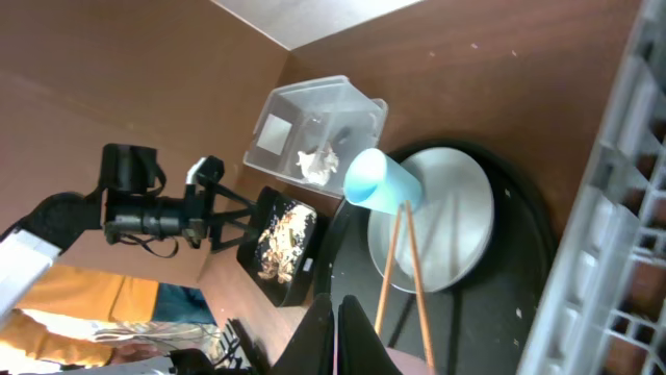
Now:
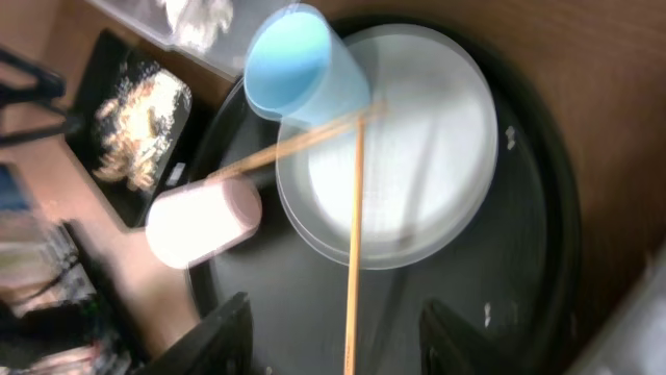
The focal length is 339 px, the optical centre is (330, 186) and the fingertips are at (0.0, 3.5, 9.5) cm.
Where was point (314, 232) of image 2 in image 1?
[395, 281]
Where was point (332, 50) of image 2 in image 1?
[387, 167]
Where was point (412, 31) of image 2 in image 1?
[438, 151]
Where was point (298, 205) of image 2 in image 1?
[384, 265]
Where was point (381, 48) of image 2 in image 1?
[423, 164]
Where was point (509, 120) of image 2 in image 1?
[507, 188]
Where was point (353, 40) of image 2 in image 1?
[405, 161]
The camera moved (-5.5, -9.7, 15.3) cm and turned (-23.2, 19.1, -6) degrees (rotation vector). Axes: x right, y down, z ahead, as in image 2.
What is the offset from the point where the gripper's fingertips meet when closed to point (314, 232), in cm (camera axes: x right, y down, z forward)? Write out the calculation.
Same point in image 1: (395, 281)
Lens distortion: small
Corrected for the turn = (395, 281) rotated by (23.2, -19.1, 6) degrees = (277, 140)
Parallax in y = 140 - 232 = -92 px
Pixels from centre = 140 - 186 = -46 px
Depth = (focal length * move down - pixels from centre * move ahead) / parallax = (339 * (-9.7) - (-46) * 15.3) / (-92) = (-3288.3 - (-703.8)) / (-92) = -2584.5 / (-92) = 28.1 cm
Right of the camera = (x - centre x) * depth / focal length = (314 - 330) * 28.1 / 339 = -1.3 cm
Down from the camera = (y - centre y) * depth / focal length = (232 - 186) * 28.1 / 339 = 3.8 cm
Offset = (right, down, depth) - fingertips = (-1.3, 3.8, 28.1) - (0.0, 3.5, 9.5) = (-1.3, 0.3, 18.6) cm
Would closing now pinch that exact spot? no
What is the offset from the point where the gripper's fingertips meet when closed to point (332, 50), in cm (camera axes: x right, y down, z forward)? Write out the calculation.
Same point in image 1: (387, 167)
Lens distortion: small
Corrected for the turn = (387, 167) rotated by (23.2, -19.1, 6) degrees = (281, 17)
Parallax in x = 281 - 332 = -51 px
Pixels from centre = 281 - 330 = -49 px
Depth = (focal length * move right - pixels from centre * move ahead) / parallax = (339 * (-5.5) - (-49) * 15.3) / (-51) = (-1864.5 - (-749.7)) / (-51) = -1114.8 / (-51) = 21.9 cm
Right of the camera = (x - centre x) * depth / focal length = (332 - 330) * 21.9 / 339 = 0.1 cm
Down from the camera = (y - centre y) * depth / focal length = (50 - 186) * 21.9 / 339 = -8.8 cm
Offset = (right, down, depth) - fingertips = (0.1, -8.8, 21.9) - (0.0, 3.5, 9.5) = (0.1, -12.3, 12.4) cm
Would closing now pinch that exact spot? no
